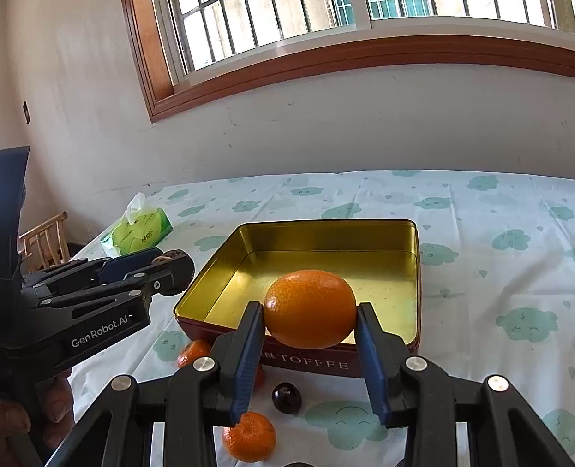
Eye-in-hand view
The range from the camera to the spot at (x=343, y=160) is 0.717 metres.
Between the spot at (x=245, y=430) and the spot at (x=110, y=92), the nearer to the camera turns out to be the spot at (x=245, y=430).
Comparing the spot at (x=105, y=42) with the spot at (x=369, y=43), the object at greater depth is the spot at (x=105, y=42).
